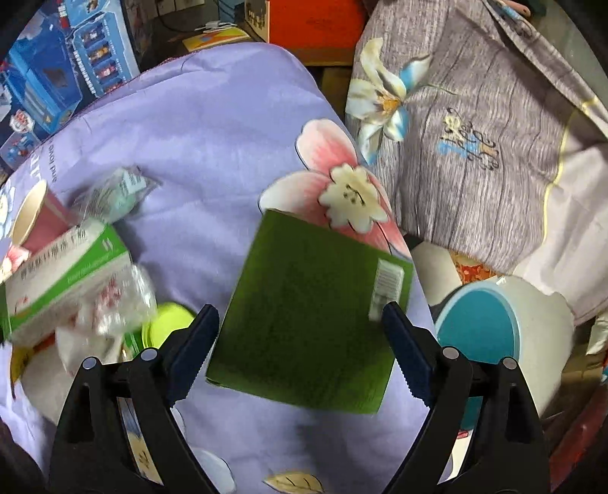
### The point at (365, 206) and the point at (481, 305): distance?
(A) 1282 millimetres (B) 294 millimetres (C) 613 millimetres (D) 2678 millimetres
(B) 294 millimetres

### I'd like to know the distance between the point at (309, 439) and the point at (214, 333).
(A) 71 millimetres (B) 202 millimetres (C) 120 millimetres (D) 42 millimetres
(C) 120 millimetres

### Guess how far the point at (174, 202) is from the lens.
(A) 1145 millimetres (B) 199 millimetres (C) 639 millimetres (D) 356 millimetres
(B) 199 millimetres

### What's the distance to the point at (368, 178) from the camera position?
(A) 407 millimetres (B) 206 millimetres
(B) 206 millimetres

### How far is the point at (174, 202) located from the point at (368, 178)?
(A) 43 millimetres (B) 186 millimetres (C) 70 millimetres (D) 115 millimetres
(B) 186 millimetres

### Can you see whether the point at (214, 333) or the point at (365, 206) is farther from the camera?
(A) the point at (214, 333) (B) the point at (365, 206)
(B) the point at (365, 206)

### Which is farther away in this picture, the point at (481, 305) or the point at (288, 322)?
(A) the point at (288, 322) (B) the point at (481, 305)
(B) the point at (481, 305)

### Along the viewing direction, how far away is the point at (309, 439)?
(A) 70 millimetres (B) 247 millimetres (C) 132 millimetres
(C) 132 millimetres

